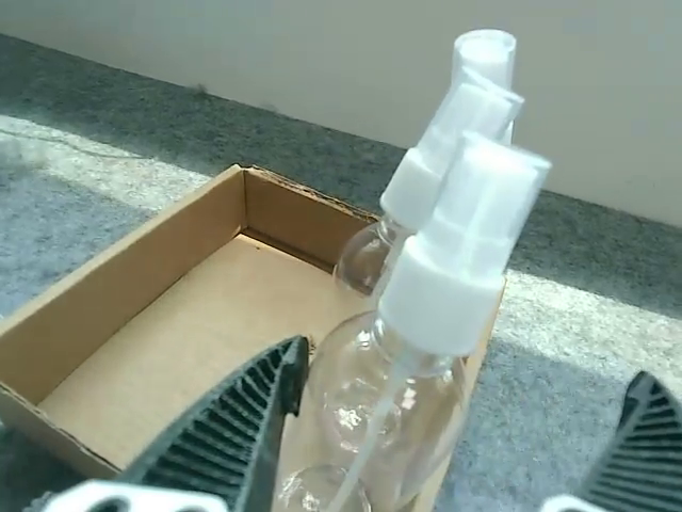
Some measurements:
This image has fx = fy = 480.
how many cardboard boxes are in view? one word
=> One
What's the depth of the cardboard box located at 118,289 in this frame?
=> 0.205 metres
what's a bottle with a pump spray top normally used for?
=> spraying liquid as a mist
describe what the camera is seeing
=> Clear spray bottles with white tops stand at one side of an open cardboard box on a grey surface, with dark ribbed gripper fingers in the foreground.
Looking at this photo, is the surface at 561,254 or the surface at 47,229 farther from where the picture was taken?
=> the surface at 561,254
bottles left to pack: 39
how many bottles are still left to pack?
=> There are 39 bottles left to pack.
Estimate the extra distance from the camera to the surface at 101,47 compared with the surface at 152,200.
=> 0.122 metres
